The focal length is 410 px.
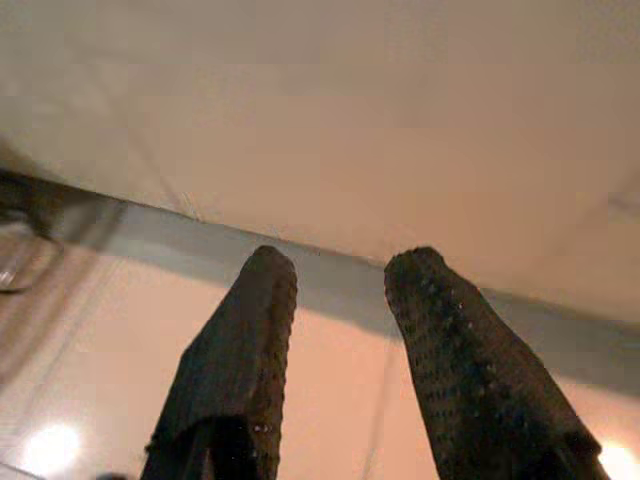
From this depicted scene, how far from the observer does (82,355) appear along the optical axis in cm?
73.2

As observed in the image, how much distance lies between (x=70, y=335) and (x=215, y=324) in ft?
2.74

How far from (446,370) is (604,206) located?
1.300 feet

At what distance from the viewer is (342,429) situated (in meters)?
0.63

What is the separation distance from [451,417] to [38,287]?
94.7 cm

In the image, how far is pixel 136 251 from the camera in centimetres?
82.9

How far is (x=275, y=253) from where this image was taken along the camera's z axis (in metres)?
0.09

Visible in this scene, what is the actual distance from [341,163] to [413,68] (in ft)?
0.51

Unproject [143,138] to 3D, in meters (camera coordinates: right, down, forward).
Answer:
(-0.234, -0.130, 0.541)

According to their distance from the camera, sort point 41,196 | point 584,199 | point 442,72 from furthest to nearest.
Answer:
point 41,196 → point 584,199 → point 442,72

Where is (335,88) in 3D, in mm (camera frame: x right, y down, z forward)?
(16, -127, 347)

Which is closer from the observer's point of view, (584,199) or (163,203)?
(584,199)

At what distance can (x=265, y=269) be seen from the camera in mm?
85

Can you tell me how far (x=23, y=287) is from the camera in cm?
80.6

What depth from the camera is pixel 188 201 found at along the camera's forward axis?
72.2 cm

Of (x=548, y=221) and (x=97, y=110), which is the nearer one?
(x=548, y=221)

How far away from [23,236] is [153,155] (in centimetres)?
49.6

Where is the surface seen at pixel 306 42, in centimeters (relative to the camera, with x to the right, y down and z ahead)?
(-0.8, -15.1, 31.4)

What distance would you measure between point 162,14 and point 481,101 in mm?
272

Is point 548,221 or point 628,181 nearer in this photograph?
point 628,181

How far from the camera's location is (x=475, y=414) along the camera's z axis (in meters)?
0.06

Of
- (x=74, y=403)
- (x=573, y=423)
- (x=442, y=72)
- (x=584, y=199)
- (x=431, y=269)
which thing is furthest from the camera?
(x=74, y=403)

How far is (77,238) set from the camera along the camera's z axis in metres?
0.85
